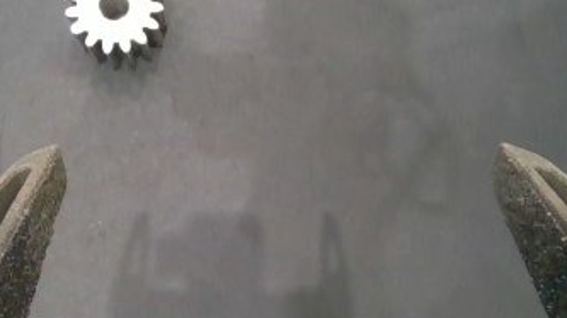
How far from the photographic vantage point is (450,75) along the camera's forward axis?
13.05 inches

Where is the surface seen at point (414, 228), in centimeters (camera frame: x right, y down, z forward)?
(7.3, 4.0, 32.1)

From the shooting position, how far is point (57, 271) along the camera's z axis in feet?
0.96

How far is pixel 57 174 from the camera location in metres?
0.12

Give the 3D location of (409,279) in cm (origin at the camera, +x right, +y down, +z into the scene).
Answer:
(7.0, 6.9, 31.8)

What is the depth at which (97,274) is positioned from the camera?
0.29m

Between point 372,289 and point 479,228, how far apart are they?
0.07m

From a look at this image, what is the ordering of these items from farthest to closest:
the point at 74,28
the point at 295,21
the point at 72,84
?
the point at 295,21, the point at 72,84, the point at 74,28

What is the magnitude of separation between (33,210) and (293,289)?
0.726 ft

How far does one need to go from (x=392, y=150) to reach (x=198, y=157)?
11.0 centimetres

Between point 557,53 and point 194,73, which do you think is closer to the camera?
point 194,73

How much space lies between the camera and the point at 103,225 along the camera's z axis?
29.7 cm

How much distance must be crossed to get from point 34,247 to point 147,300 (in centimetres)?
20.2

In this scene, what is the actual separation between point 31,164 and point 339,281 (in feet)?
0.75

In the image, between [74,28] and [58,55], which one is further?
[58,55]

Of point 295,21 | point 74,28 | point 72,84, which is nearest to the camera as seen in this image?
point 74,28

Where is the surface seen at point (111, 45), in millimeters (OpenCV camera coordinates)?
(-88, -58, 277)

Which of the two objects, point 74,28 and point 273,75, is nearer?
point 74,28

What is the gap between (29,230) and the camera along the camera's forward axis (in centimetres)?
10.2

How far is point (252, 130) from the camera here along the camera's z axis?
313 millimetres

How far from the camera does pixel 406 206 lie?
0.32m

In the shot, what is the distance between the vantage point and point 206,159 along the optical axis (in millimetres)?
308
